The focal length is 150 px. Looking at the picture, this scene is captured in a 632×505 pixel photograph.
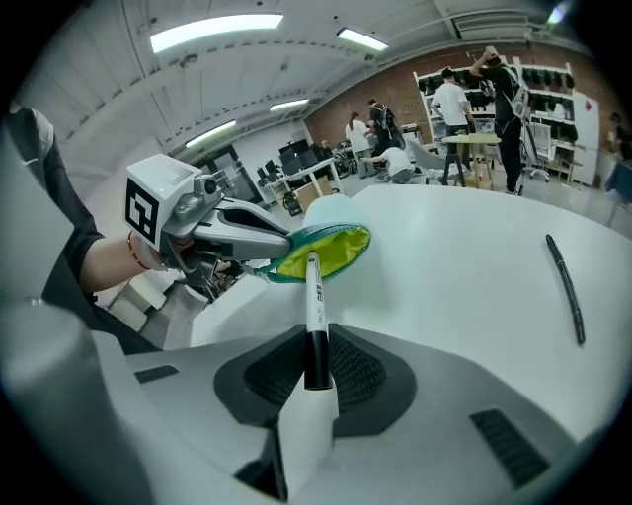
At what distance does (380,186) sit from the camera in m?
0.402

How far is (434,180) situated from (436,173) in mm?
1280

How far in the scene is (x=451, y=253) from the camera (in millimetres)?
150

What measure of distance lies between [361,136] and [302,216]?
2241 mm

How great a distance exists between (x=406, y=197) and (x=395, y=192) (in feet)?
0.157

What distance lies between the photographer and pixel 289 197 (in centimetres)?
298.7

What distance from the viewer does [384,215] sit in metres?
0.278

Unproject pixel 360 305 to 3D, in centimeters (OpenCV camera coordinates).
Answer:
(4.9, 5.9, 15.7)

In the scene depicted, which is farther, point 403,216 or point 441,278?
point 403,216

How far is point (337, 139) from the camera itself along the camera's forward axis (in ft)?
14.717

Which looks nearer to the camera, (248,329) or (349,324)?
(349,324)

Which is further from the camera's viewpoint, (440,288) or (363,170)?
(363,170)

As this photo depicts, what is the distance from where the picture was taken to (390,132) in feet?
7.992

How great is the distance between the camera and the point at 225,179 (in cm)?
441.5

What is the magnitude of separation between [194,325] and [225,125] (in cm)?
397.0

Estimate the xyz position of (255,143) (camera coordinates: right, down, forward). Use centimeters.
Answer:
(-218.4, -387.4, 439.4)

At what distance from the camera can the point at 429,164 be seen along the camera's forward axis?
1012 millimetres
